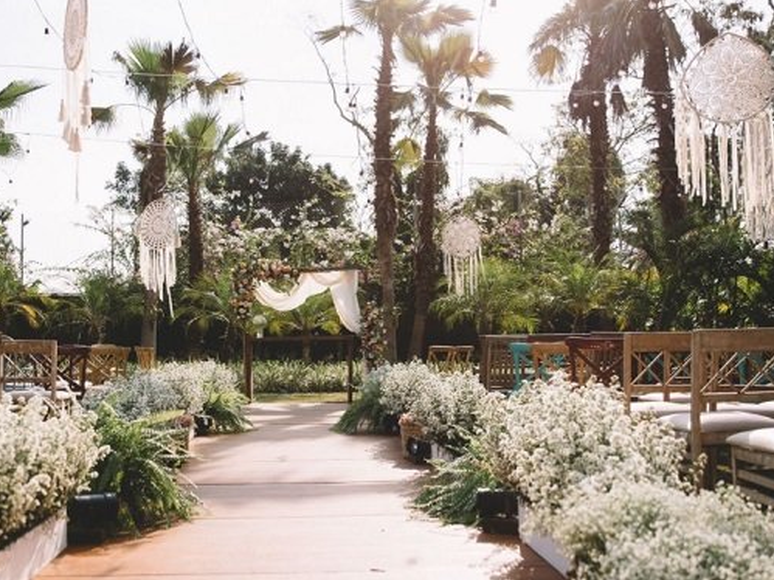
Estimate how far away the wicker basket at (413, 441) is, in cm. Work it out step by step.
Endpoints: (408, 413), (413, 463)
Physical size ≈ 40.0 cm
Apparent size = √((413 - 408)² + (463 - 413)²) = 50 px
Focal length ≈ 850 px
Distance = focal length × physical size / apparent size = 850 × 40.0 / 50 = 680.0 cm
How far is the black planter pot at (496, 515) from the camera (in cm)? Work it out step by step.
Endpoints: (496, 489), (496, 534)
Physical size ≈ 21.2 cm
Apparent size = 534 - 489 = 45 px
Distance = focal length × physical size / apparent size = 850 × 21.2 / 45 = 400.4 cm
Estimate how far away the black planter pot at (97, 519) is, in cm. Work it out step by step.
Endpoints: (93, 492), (93, 544)
Physical size ≈ 23.5 cm
Apparent size = 544 - 492 = 52 px
Distance = focal length × physical size / apparent size = 850 × 23.5 / 52 = 384.1 cm
